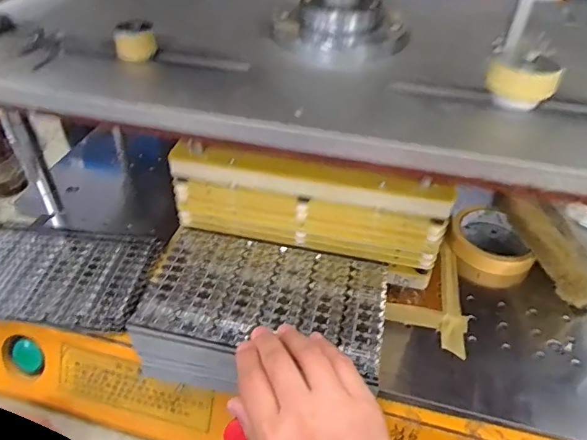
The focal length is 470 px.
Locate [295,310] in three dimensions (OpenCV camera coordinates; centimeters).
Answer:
(0.2, 7.3, 37.5)

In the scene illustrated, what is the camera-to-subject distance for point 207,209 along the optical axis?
0.445 meters

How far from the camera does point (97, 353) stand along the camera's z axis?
0.431m

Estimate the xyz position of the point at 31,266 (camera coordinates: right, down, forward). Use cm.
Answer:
(-27.4, 4.8, 47.8)

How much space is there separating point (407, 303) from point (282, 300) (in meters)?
0.151

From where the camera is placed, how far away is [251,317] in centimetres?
37.0

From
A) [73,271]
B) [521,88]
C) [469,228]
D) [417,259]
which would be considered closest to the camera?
[521,88]

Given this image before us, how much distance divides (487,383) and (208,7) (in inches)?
25.65

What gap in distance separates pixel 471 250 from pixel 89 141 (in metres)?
0.549

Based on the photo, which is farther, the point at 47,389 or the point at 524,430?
the point at 47,389

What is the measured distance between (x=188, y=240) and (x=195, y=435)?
18.4 centimetres

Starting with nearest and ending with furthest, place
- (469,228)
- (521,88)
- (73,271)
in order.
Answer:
(521,88) < (73,271) < (469,228)

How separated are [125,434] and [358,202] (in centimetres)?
32.0

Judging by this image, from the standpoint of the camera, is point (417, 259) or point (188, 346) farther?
point (417, 259)

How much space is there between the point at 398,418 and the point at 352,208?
0.584 ft

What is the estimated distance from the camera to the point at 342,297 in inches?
15.27

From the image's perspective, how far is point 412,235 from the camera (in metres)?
0.408

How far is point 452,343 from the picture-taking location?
44.2 cm

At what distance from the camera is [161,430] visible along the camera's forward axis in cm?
44.1

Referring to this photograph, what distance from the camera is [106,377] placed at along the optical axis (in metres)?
0.435

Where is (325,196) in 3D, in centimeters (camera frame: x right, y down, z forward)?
(2.7, -2.0, 40.3)

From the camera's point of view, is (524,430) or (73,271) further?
(73,271)

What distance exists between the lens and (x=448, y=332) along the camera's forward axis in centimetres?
45.1
